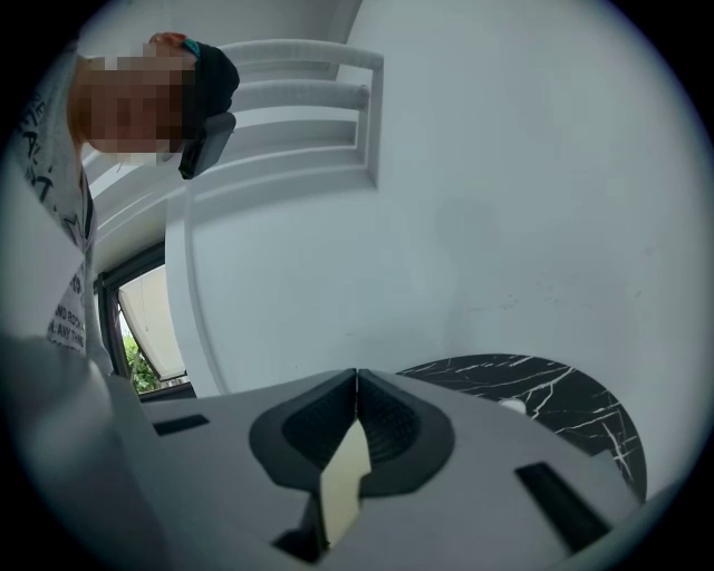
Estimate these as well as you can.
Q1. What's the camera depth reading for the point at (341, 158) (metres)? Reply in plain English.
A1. Estimated at 0.829 meters.

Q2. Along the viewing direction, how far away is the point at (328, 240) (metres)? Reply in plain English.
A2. I'd say 0.708 meters.

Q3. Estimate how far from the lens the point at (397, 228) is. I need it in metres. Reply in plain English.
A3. 0.800 meters.

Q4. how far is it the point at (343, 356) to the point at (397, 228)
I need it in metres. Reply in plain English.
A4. About 0.641 meters apart.

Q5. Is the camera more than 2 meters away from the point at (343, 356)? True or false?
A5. False

